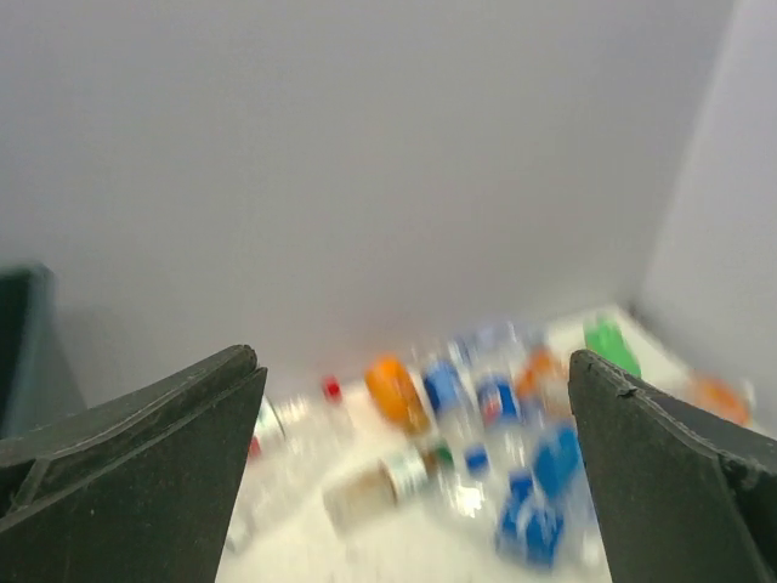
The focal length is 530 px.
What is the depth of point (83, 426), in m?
0.09
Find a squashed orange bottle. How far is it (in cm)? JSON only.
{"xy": [387, 377], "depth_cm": 76.2}
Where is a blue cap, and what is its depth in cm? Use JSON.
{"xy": [559, 456], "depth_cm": 67.0}
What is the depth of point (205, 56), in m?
0.49
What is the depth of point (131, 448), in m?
0.09
